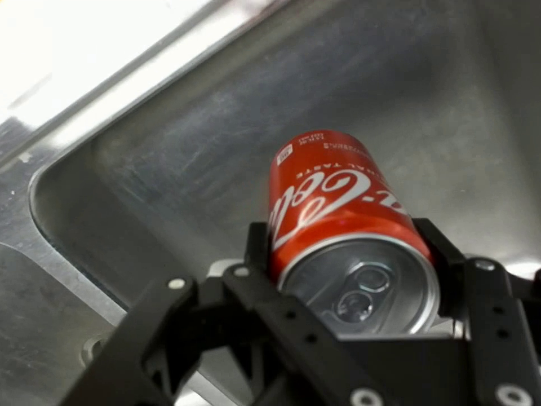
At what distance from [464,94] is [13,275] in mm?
525

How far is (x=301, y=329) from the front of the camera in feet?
0.290

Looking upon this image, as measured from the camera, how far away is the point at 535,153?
0.348 meters

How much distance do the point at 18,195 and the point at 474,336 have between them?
29.4cm

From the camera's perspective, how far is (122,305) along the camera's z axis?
339 millimetres

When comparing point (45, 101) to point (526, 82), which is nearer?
point (45, 101)

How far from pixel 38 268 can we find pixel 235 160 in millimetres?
274

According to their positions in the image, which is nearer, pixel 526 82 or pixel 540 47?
pixel 540 47

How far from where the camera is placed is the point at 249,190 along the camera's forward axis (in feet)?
1.416

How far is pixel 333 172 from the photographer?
0.158 m

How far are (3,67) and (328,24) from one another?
0.239 m

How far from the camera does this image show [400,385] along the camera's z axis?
82mm

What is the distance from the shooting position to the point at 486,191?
429mm

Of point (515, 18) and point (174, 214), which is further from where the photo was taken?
point (174, 214)

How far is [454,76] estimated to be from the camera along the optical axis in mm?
368

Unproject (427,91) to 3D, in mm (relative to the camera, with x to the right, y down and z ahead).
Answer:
(142, -101, 375)

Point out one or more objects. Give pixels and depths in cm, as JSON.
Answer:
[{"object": "can", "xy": [331, 192], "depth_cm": 14.8}]

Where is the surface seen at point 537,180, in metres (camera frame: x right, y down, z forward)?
(0.239, -0.021, 0.373)
